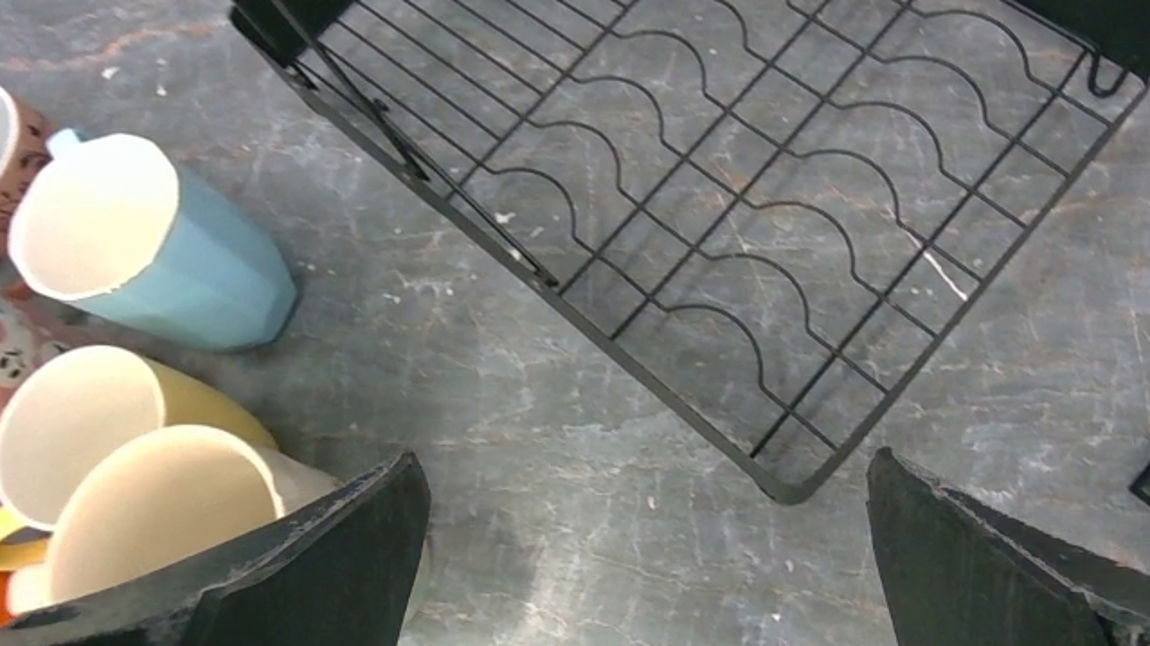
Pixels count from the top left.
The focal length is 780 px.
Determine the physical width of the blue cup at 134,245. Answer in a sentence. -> I'd put it at 77 millimetres.
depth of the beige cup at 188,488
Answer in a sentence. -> The depth is 302 millimetres.
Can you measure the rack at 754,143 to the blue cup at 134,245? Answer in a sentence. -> That's roughly 302 millimetres.
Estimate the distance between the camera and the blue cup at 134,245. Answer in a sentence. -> Its depth is about 341 millimetres.
